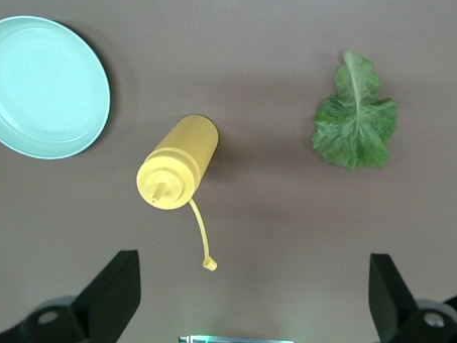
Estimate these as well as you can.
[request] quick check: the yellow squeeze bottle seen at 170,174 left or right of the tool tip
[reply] Left.
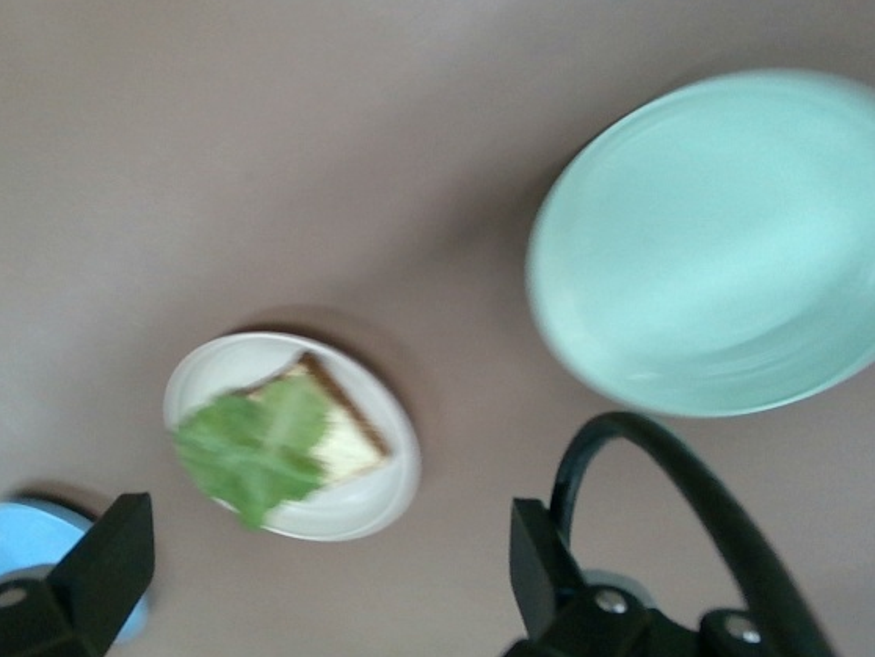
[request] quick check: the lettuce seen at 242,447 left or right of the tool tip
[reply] Left.
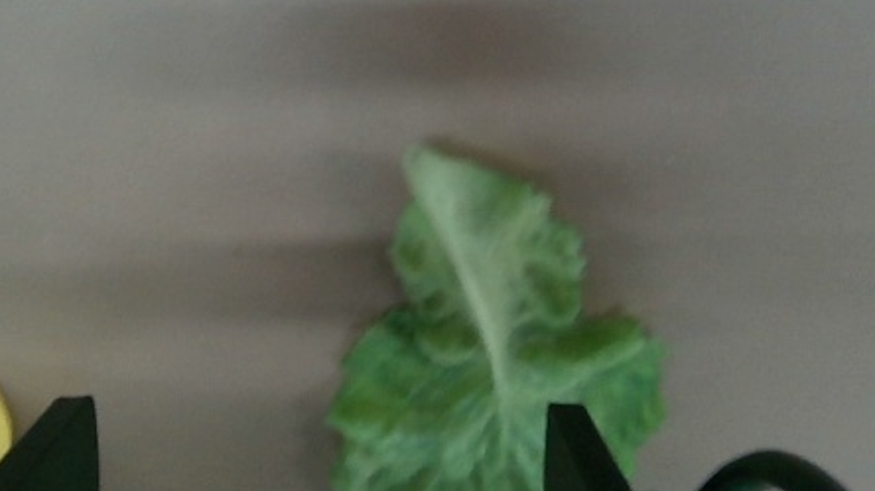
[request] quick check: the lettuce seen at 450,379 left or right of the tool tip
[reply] Right.
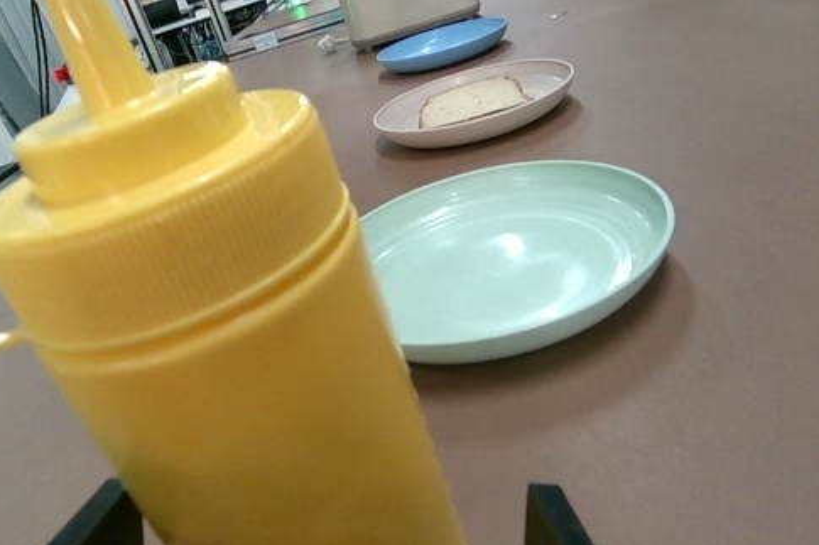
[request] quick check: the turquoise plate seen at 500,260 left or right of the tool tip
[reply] Right.
